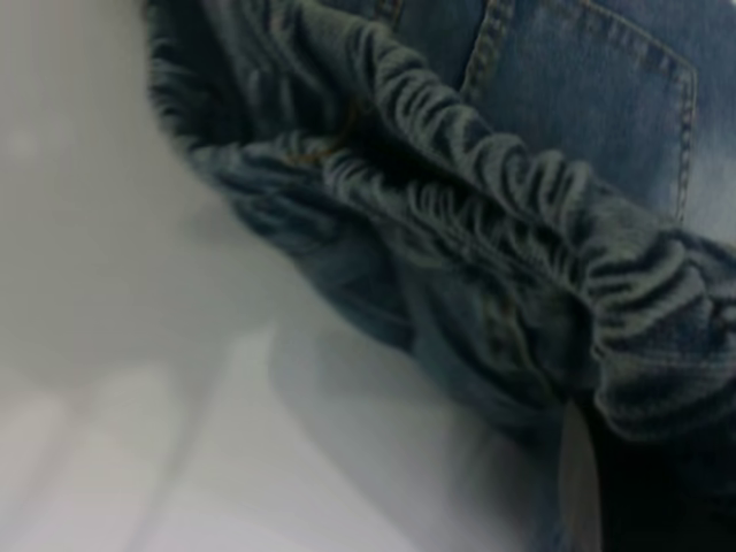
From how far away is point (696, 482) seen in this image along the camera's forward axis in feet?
0.322

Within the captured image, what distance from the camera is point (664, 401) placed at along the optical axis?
0.098 m

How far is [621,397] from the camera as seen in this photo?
10.1 centimetres

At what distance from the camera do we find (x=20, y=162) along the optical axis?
16.6cm

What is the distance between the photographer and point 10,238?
0.166 metres

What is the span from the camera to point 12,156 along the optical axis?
6.51 inches

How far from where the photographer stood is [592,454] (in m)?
0.107

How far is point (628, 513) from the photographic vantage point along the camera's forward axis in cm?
8.8

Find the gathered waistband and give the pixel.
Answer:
(483, 220)
